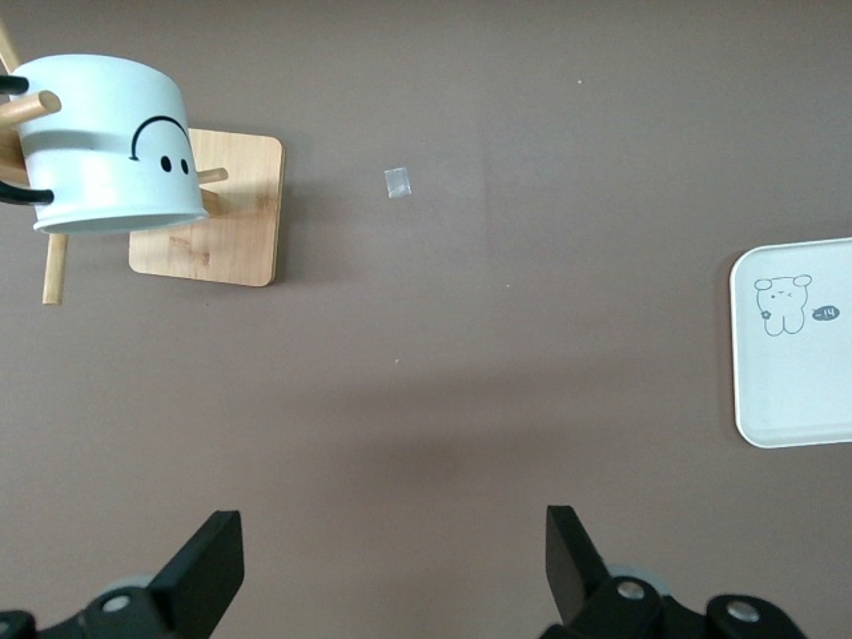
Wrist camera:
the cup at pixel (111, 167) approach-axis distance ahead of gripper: 0.127 m
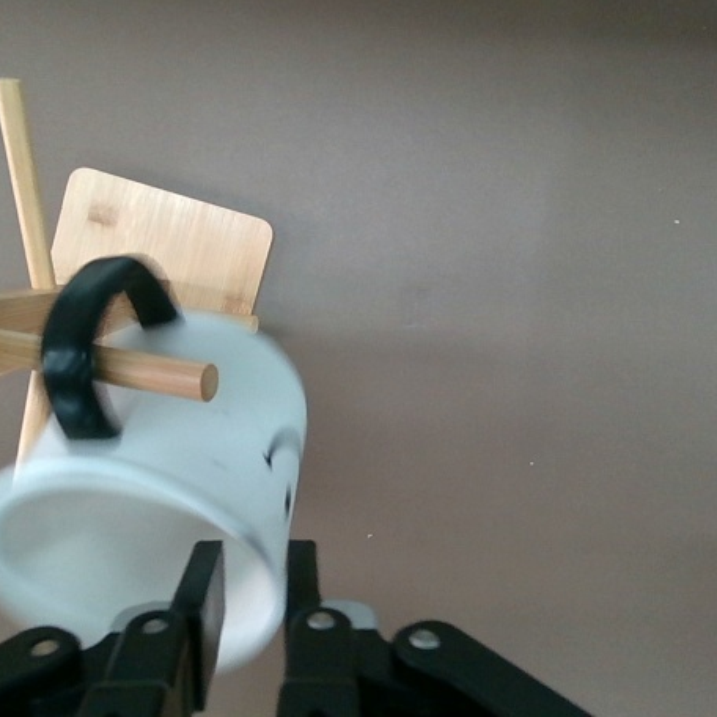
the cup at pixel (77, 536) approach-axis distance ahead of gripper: 0.014 m
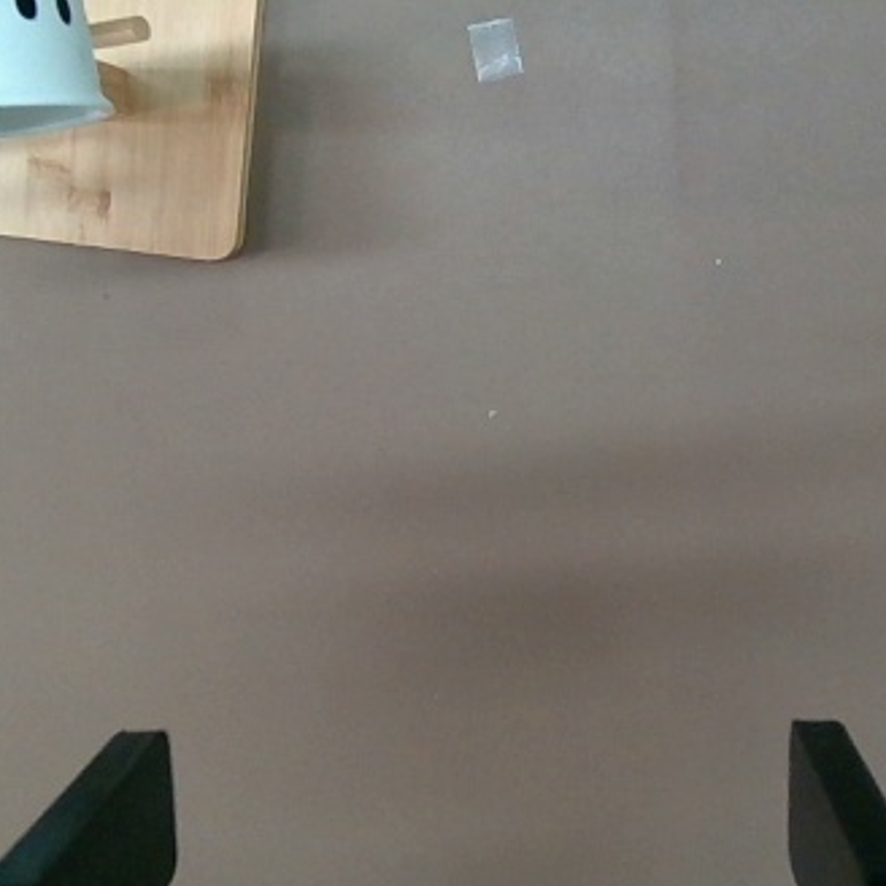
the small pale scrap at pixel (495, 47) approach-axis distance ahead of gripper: 0.402 m
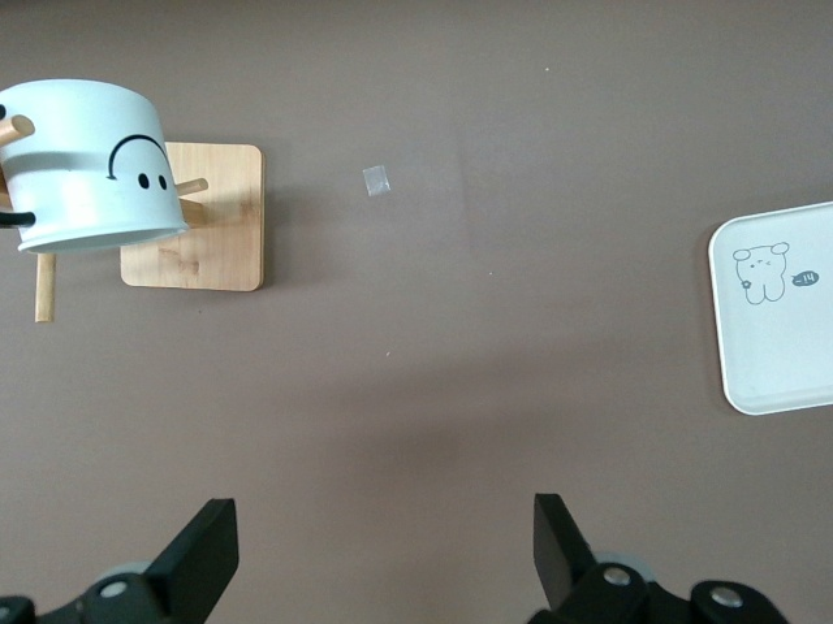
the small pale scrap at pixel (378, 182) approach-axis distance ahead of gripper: 0.405 m
